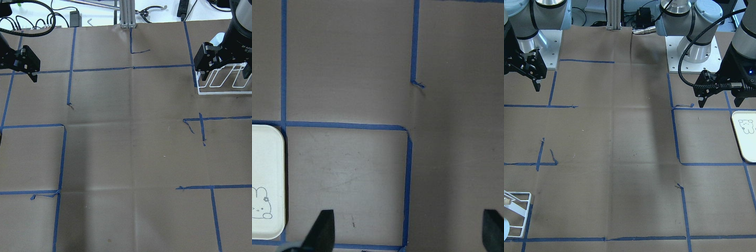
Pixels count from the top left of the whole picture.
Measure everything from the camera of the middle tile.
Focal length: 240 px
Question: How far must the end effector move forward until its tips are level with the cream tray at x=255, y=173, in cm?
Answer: Depth-wise, along the approach, the cream tray at x=255, y=173 lies in front of the fingers by 29.9 centimetres.

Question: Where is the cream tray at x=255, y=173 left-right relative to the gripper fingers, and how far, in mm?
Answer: Seen from the wrist camera, the cream tray at x=255, y=173 is offset from the fingertips by 278 millimetres to the left.

